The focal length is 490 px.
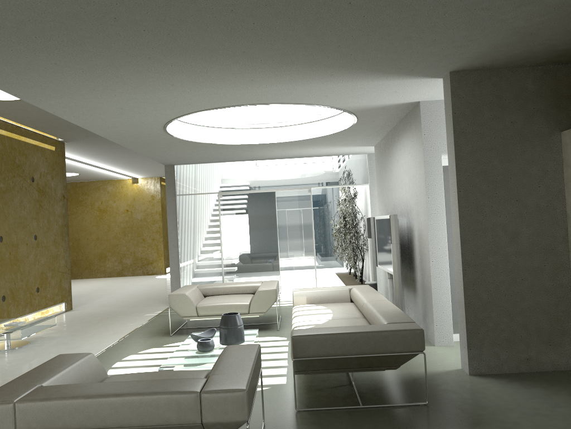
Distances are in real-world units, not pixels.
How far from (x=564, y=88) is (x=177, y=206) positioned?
690 centimetres

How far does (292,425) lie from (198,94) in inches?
119

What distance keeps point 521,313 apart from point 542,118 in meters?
1.74

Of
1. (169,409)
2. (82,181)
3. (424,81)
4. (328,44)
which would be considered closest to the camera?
(169,409)

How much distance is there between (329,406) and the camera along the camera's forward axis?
3.82 m

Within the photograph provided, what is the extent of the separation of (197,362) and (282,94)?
2.68 metres

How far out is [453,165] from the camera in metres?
4.48

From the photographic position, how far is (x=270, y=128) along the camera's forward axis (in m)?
7.62

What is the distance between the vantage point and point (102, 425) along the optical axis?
8.46ft

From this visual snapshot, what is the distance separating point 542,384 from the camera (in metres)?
4.03

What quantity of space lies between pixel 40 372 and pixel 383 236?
15.9 feet

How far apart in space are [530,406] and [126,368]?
3838 mm

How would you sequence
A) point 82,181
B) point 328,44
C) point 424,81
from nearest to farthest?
point 328,44 < point 424,81 < point 82,181

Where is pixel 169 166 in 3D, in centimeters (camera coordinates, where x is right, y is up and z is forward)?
(-224, 92, 952)

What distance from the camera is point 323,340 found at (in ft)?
12.3

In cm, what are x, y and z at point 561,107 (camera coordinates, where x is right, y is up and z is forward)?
(246, 95, 441)

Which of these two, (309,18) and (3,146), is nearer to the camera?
(309,18)

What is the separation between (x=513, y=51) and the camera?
3965 mm

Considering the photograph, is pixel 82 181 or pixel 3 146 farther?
pixel 82 181

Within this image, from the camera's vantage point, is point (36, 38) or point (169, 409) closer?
point (169, 409)

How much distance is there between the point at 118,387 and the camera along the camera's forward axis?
269 cm

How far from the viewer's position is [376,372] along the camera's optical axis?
181 inches

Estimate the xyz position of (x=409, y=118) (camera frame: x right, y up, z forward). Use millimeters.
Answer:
(1503, 1165, 5990)
